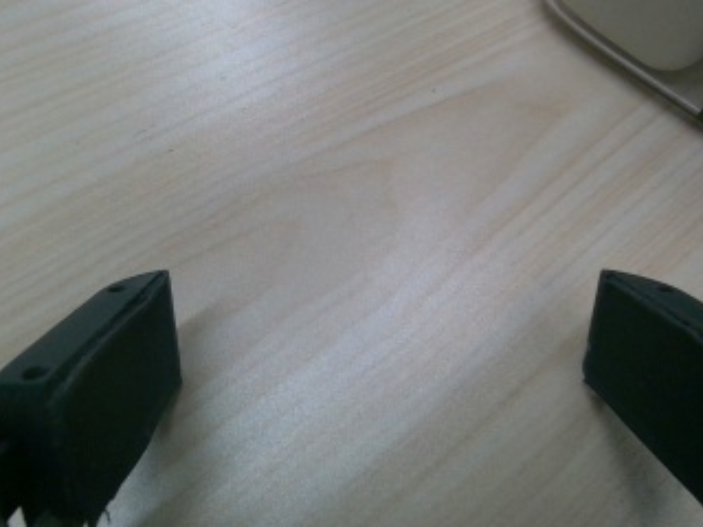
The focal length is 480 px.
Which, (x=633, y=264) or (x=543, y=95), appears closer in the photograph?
(x=633, y=264)

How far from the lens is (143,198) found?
119mm

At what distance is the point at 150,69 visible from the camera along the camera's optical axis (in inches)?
5.55

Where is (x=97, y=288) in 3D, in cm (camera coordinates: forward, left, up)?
(10.7, 5.8, -0.6)

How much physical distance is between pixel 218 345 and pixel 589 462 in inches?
3.08

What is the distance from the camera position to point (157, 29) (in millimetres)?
150

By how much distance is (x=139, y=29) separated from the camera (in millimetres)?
150

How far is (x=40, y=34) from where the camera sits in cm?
14.7

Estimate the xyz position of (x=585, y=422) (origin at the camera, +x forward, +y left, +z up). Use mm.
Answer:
(98, -47, -32)

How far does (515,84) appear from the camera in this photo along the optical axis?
143 mm

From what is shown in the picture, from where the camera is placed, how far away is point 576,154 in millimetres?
131

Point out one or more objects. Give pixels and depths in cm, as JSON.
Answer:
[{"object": "box", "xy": [682, 42], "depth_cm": 13.3}]

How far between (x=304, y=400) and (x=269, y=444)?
0.036 ft

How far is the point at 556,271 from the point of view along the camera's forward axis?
11.4 centimetres

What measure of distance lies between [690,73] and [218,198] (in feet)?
0.459

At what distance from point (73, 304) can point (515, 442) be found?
9.9 centimetres

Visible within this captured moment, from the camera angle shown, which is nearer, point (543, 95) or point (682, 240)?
point (682, 240)

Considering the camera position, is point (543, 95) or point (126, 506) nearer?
point (126, 506)
